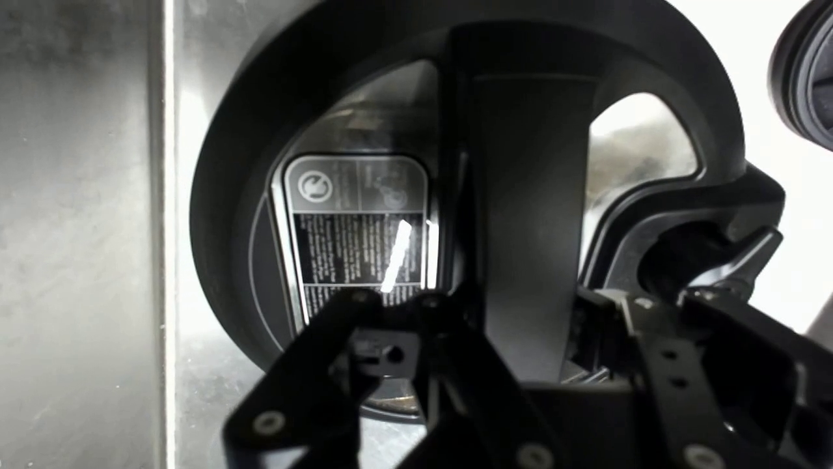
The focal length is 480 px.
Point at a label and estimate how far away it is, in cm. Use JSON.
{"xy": [356, 196], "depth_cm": 15.6}
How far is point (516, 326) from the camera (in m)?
0.135
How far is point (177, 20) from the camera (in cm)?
24.2
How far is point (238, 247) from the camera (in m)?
0.165
